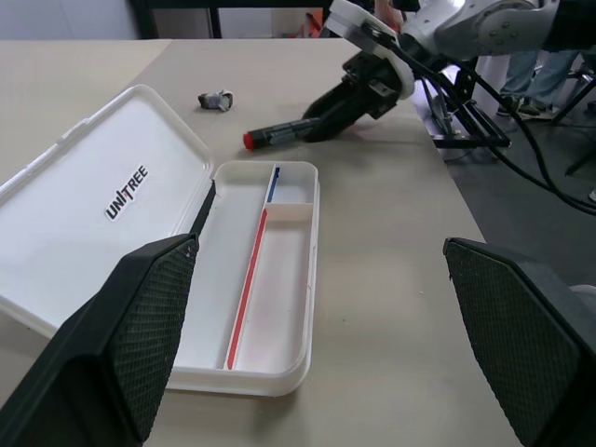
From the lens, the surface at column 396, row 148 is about 36.7 centimetres away.
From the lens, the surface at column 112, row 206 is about 20.5 centimetres away.
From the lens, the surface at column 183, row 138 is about 28.1 centimetres away.
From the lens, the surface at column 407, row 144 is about 37.3 centimetres away.
